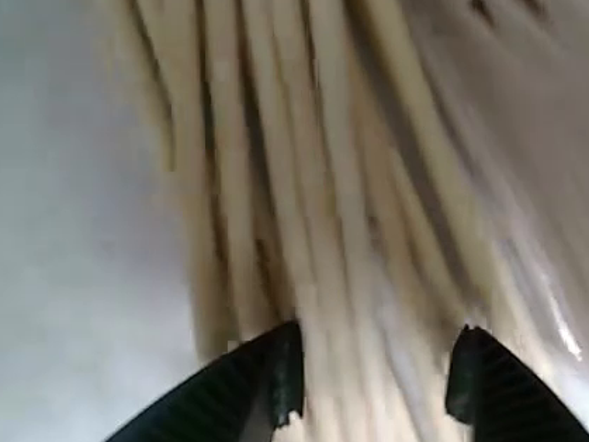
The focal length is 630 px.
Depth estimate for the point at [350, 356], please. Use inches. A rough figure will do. 5
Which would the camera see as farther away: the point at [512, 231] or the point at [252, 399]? point at [512, 231]
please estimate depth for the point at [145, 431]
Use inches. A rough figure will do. 4
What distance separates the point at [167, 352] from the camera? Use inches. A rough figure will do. 5
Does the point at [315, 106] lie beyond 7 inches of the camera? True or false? False
